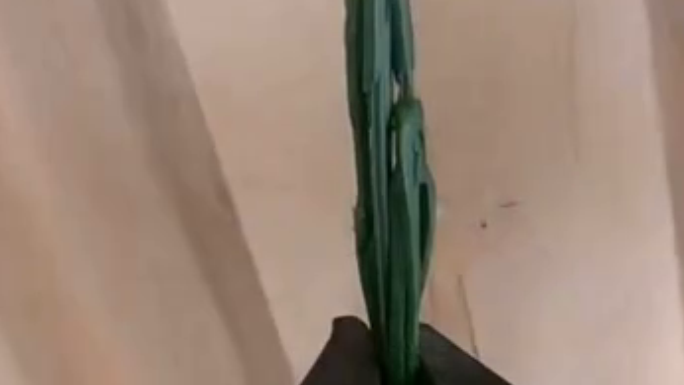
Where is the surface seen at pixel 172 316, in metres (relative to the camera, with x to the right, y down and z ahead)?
(-0.040, 0.029, 0.149)

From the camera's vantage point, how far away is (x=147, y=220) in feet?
0.469

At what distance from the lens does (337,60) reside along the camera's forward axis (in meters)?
0.129

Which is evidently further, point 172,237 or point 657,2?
point 172,237

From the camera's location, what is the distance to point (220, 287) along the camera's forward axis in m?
0.146

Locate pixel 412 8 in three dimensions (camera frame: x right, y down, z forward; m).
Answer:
(0.013, -0.035, 0.125)

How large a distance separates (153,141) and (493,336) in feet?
0.283

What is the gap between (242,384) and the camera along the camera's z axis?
0.153 metres

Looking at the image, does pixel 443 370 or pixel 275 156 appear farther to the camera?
pixel 275 156

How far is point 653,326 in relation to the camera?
0.138 meters

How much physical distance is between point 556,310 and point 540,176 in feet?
0.101

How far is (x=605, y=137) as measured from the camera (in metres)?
0.128

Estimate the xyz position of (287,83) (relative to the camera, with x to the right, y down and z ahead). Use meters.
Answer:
(-0.011, -0.022, 0.131)

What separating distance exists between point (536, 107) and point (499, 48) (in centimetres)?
1.4

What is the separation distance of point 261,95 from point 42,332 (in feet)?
0.268

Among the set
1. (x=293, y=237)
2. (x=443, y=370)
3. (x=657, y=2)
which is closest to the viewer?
(x=443, y=370)

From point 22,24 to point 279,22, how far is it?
0.054m

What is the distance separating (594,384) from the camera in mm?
143

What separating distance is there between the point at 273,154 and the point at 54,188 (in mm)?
51

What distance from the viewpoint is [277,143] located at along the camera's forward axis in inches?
5.32

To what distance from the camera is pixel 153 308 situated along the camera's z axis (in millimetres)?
149

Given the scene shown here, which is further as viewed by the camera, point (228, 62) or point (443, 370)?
point (228, 62)

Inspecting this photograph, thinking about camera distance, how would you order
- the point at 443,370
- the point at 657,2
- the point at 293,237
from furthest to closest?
the point at 293,237 → the point at 657,2 → the point at 443,370
